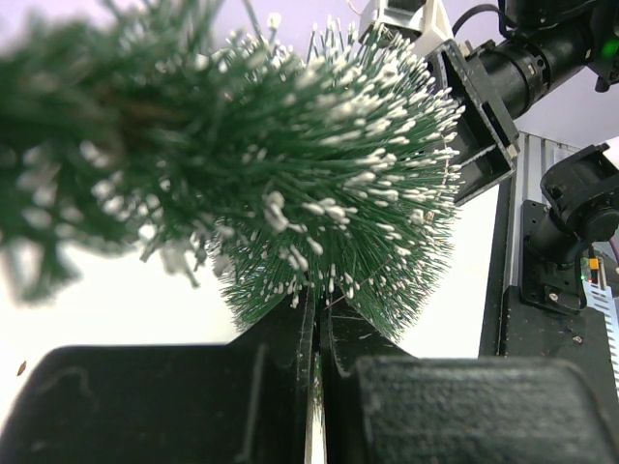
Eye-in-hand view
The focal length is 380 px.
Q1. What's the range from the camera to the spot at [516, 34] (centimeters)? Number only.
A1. 28.1

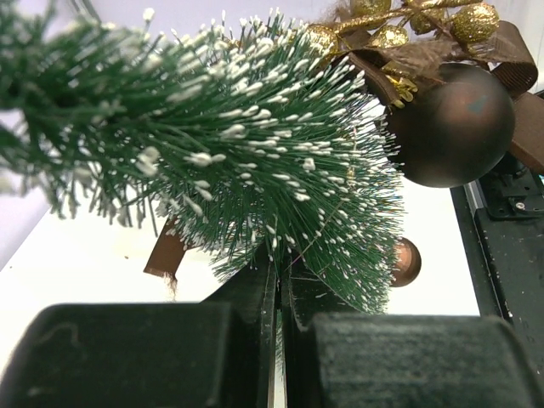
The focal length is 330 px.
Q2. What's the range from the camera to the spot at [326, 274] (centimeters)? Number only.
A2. 12.5

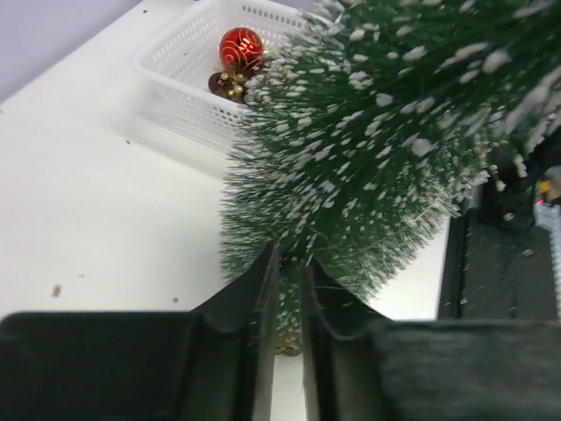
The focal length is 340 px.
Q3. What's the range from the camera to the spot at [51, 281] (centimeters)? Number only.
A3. 38.5

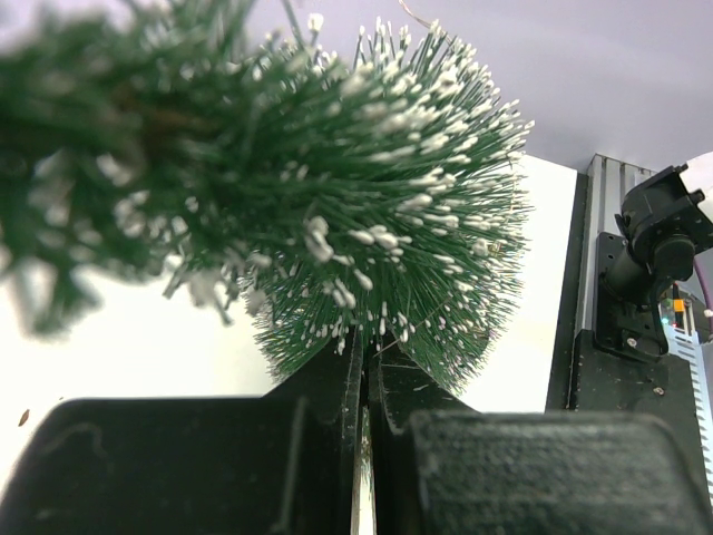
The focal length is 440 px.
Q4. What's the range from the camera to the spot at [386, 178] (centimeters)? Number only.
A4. 10.3

